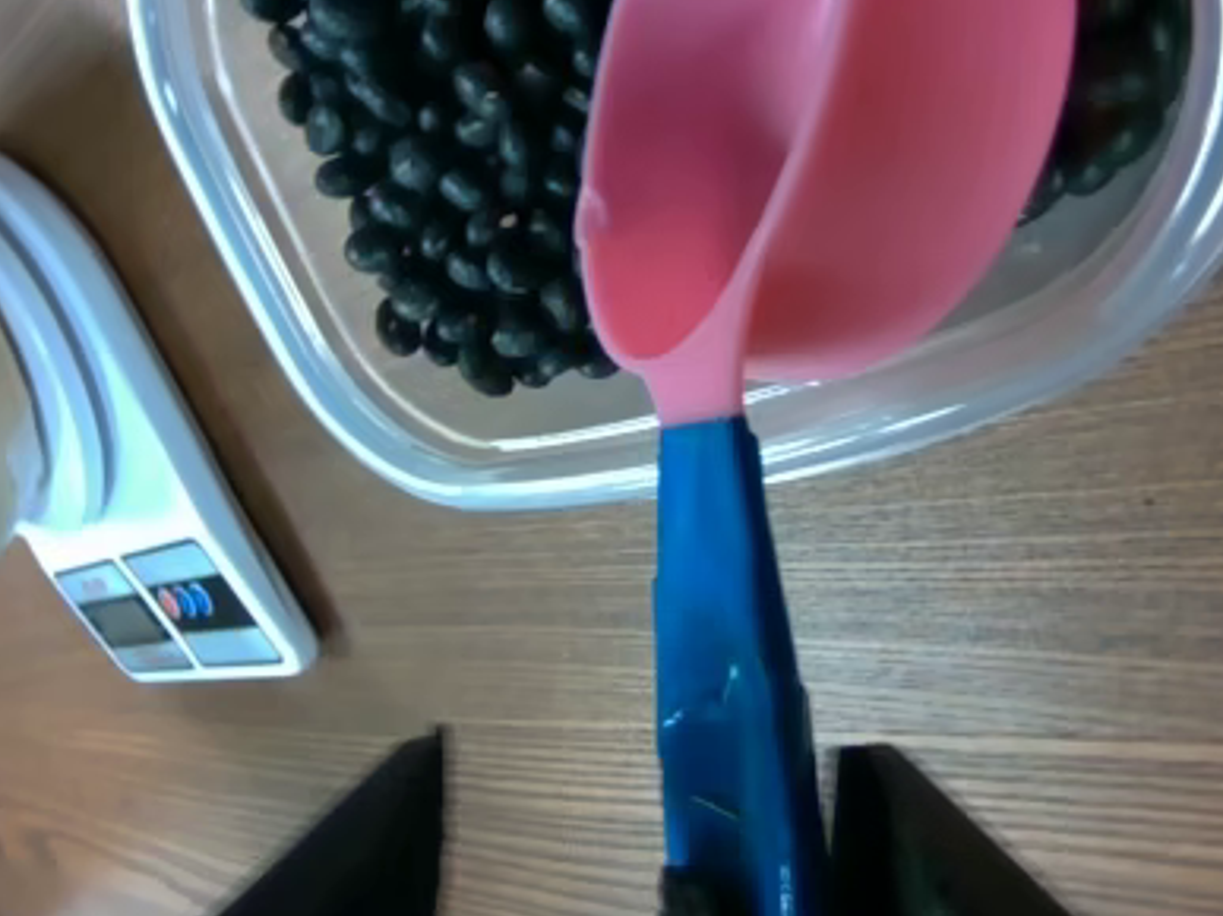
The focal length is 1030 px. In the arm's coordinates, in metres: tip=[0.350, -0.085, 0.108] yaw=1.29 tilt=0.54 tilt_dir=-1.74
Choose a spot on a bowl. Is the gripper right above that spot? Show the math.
Bowl: at (1095, 273)
Spot straight below the gripper: (997, 340)
Gap right in the image ≈ 0.022 m
Gap up in the image ≈ 0.040 m
Image right, in the arm's axes = (cos(yaw), sin(yaw)) = (cos(1.29), sin(1.29)) = (0.277, 0.961)
Image up, in the arm's axes = (-sin(yaw), cos(yaw)) = (-0.961, 0.277)
Move = gap right × image right + gap up × image up = 0.022 × (0.277, 0.961) + 0.040 × (-0.961, 0.277) = (-0.032, 0.032) m
New position = tip + move = (0.350, -0.085) + (-0.032, 0.032) = (0.318, -0.053) m
Length of the move = √((-0.032)² + 0.032²) = 0.045 m
Lined up (within 0.02 m)? 0.045 ≥ 0.02, so no
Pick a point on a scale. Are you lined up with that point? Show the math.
Scale: at (134, 525)
Spot straight below the gripper: (997, 340)
Gap right in the image ≈ -0.286 m
Gap up in the image ≈ -0.131 m
Image right, in the arm's axes = (cos(yaw), sin(yaw)) = (cos(1.29), sin(1.29)) = (0.277, 0.961)
Image up, in the arm's axes = (-sin(yaw), cos(yaw)) = (-0.961, 0.277)
Move = gap right × image right + gap up × image up = -0.286 × (0.277, 0.961) + (-0.131) × (-0.961, 0.277) = (0.047, -0.311) m
New position = tip + move = (0.350, -0.085) + (0.047, -0.311) = (0.397, -0.396) m
Length of the move = √(0.047² + (-0.311)²) = 0.315 m
Lined up (within 0.02 m)? 0.315 ≥ 0.02, so no
